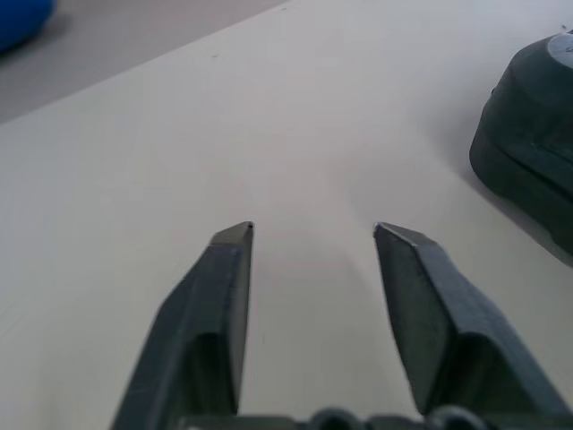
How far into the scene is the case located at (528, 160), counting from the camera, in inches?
That's 6.0 inches.
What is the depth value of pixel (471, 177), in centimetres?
Pixel (471, 177) sits about 17.5 centimetres away.
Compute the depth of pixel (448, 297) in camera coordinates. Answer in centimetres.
I'd say 6.4 centimetres.
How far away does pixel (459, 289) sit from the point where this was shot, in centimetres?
Pixel (459, 289) sits about 6.6 centimetres away.
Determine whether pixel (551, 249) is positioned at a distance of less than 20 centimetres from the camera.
yes
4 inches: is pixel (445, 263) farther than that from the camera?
no
